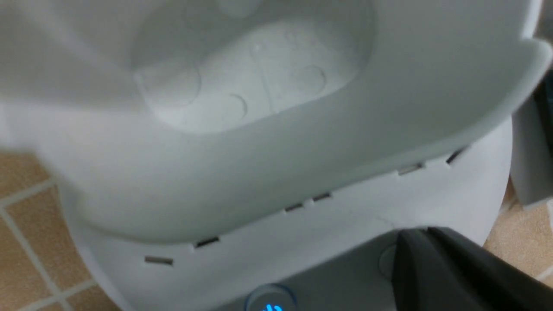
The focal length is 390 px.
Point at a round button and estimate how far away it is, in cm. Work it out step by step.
Location: (386, 260)
Edge pixels: (384, 278), (388, 246)
Apparent size = √((388 − 384)² + (278 − 246)²) = 32 px
True size ≈ 1.0 cm
Distance = focal length × true size ÷ apparent size = 390 × 1.0 ÷ 32 = 12.2 cm
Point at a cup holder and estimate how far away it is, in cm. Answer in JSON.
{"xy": [259, 86], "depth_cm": 10.3}
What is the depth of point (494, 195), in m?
0.122
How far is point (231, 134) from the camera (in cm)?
10.2
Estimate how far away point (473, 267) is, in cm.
9.3
